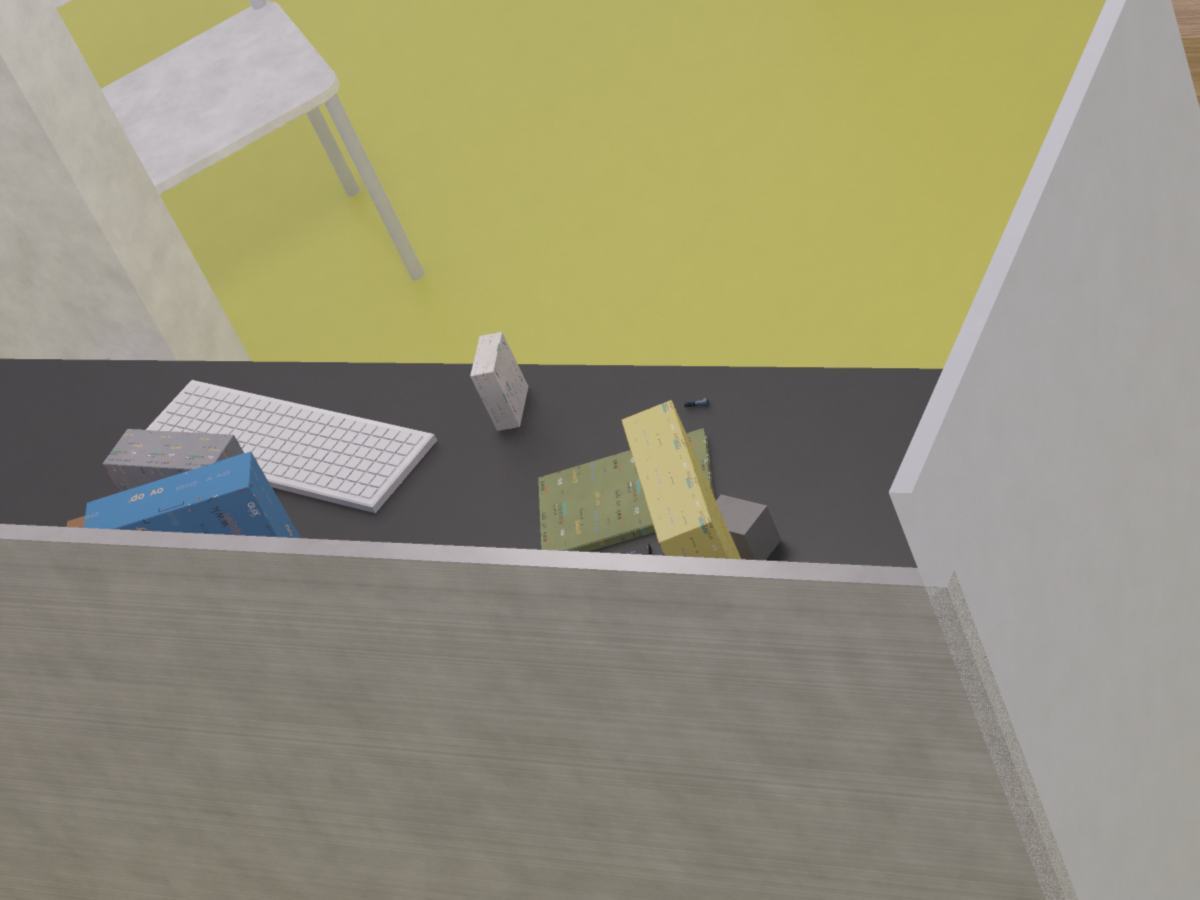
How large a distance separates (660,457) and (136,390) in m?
1.173

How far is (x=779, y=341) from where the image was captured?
496.9cm

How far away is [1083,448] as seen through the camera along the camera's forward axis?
2.671 m

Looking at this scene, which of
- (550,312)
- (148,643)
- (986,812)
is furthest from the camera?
(550,312)

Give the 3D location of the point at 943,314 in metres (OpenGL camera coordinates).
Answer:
(0.577, 0.228, -4.870)

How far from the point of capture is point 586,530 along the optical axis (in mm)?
3317

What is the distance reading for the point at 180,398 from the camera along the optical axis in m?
3.785

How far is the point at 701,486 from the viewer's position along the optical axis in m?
2.888

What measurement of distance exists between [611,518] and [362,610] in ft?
2.004

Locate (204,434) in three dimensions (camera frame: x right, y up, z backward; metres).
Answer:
(-0.456, 0.018, -3.339)

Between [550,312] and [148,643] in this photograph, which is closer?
[148,643]

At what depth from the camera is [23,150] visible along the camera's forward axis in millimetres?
4568

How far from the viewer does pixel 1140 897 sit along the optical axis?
2.836 meters

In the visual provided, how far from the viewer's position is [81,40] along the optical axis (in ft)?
21.896

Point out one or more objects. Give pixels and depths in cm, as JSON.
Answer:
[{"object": "box", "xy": [499, 381], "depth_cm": 348.0}]

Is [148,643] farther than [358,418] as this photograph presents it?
No

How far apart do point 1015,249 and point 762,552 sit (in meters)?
0.748

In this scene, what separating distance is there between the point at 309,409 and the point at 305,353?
177.2 centimetres
